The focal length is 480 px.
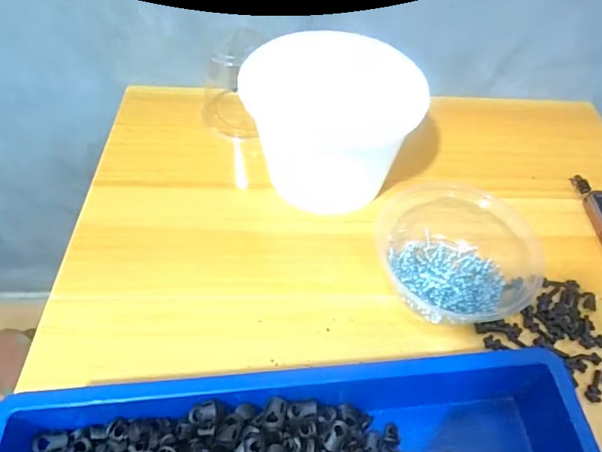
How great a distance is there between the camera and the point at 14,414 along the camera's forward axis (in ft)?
0.983

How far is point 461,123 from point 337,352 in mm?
336

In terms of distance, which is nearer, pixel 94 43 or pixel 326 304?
pixel 326 304

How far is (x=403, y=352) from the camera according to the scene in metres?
0.389

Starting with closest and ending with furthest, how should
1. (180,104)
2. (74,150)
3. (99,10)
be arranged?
(99,10), (180,104), (74,150)

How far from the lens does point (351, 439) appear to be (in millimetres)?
331

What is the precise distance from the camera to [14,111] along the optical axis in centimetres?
64.8

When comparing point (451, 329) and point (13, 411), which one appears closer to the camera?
point (13, 411)

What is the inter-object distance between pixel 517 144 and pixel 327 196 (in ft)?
0.837

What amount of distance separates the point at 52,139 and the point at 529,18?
2.074 feet

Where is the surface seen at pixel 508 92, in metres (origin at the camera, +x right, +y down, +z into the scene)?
(0.267, -0.172, 0.597)

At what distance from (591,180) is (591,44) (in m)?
0.180

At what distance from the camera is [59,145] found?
2.271ft

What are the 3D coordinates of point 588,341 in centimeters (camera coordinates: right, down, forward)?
(24.8, 10.0, 39.5)

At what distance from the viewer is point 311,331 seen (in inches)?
15.69

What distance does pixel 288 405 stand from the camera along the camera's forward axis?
0.315 m

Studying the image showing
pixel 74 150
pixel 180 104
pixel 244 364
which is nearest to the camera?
pixel 244 364

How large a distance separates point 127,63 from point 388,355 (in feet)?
1.486

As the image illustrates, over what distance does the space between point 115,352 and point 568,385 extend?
0.332m

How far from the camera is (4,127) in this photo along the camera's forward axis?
0.668 metres

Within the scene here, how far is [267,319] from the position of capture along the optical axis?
40.7 cm

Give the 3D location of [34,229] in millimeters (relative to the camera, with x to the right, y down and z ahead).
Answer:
(-438, 6, 824)
